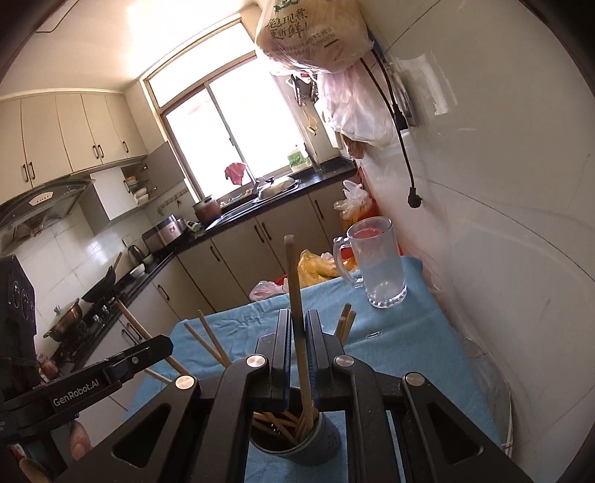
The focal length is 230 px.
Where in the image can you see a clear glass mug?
(376, 264)

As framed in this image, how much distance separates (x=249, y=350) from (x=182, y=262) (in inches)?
55.94

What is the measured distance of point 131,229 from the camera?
5.837 ft

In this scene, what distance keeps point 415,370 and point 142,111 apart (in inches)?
103.13

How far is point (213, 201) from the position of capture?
1.81 meters

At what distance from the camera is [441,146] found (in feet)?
1.02

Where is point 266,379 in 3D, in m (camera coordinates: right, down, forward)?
(-0.010, 0.044, 0.073)

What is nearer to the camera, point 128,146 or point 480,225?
point 480,225

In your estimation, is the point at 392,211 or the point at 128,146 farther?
the point at 128,146

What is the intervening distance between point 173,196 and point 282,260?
1.29 metres

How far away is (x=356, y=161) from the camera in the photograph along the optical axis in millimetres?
1179

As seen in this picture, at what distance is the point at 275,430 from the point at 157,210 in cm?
234.6

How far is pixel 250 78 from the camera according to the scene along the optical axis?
1.50m

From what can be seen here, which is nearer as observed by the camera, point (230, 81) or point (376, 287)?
point (376, 287)

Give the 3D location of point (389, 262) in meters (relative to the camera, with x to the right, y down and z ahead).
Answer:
(0.160, 0.010, 0.356)

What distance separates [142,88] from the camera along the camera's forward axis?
1411 mm

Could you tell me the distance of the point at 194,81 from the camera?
1.50 metres

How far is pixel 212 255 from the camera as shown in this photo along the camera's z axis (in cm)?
158.0

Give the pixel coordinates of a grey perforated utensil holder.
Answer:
(298,442)
